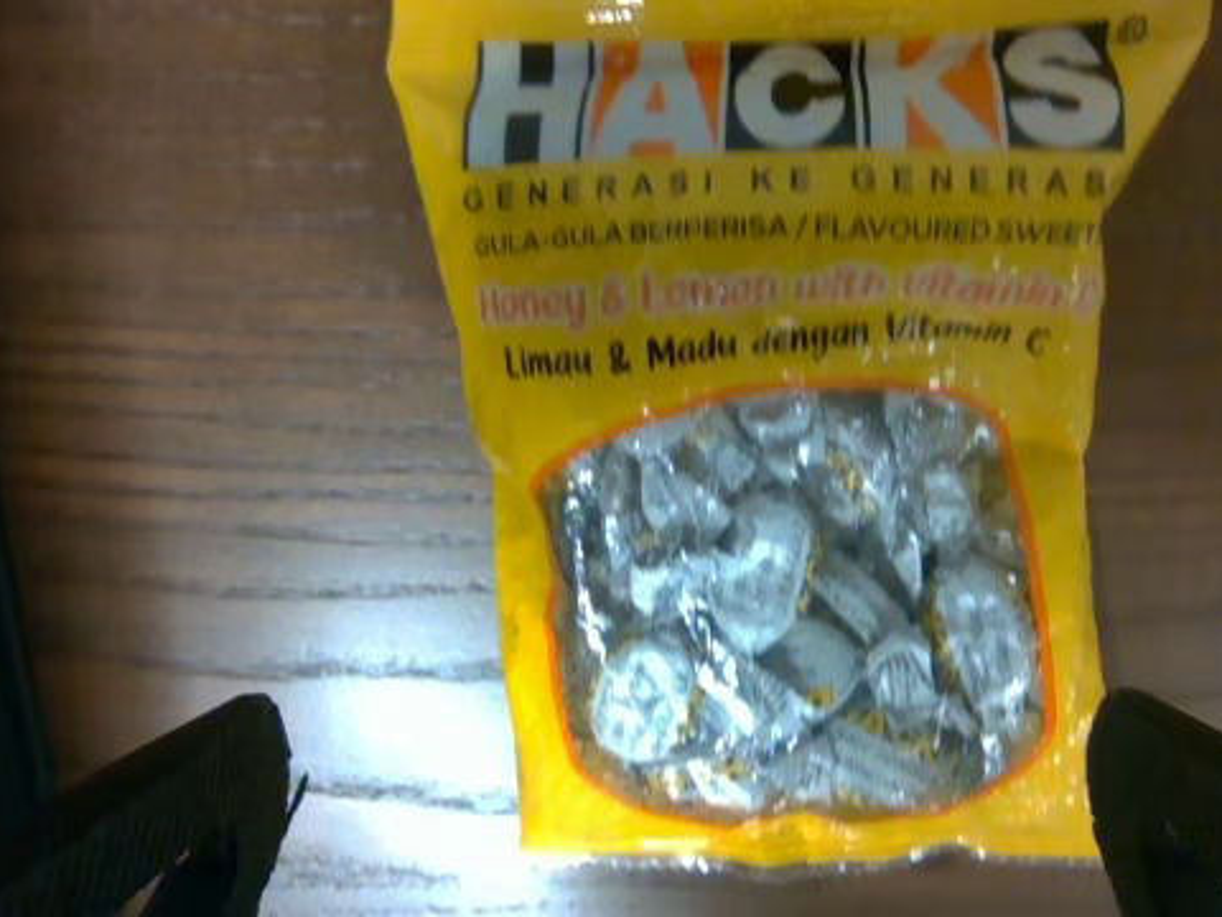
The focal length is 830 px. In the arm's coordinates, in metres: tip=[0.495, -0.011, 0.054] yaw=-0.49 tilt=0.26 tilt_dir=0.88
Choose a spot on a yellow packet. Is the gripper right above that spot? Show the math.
Yellow packet: at (767, 194)
Spot straight below the gripper: (665, 637)
Offset right in the image ≈ 0.014 m
Offset up in the image ≈ 0.067 m
Image right, in the arm's axes = (cos(yaw), sin(yaw)) = (cos(-0.49), sin(-0.49)) = (0.882, -0.471)
Image up, in the arm's axes = (-sin(yaw), cos(yaw)) = (0.471, 0.882)
Move = offset right × image right + offset up × image up = 0.014 × (0.882, -0.471) + 0.067 × (0.471, 0.882) = (0.044, 0.052) m
Goal = tip + move = (0.495, -0.011) + (0.044, 0.052) = (0.539, 0.041) m
Distance to move = √(0.044² + 0.052²) = 0.068 m
Lined up (within 0.02 m)? 0.068 ≥ 0.02, so no
